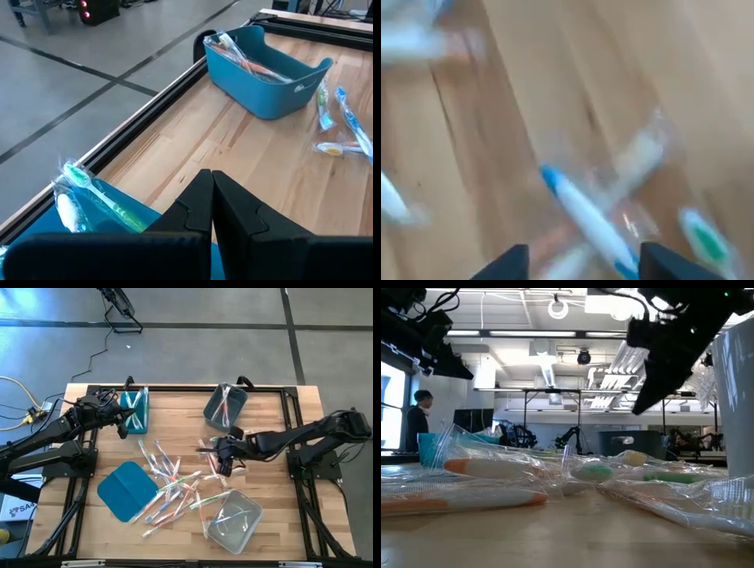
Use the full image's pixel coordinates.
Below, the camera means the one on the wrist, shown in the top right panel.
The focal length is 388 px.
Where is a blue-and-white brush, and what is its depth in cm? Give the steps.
Location: (590, 229)
Opposite edges: (584, 238), (607, 217)
Size in the image = sqrt((607 - 584)**2 + (238 - 217)**2) = 31 px
Actual size ~ 1.7 cm
Depth = focal length * actual size / size in the image = 388 * 1.7 / 31 = 21.3 cm
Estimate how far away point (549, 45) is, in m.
0.249
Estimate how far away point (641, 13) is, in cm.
26.6
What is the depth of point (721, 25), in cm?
27.2
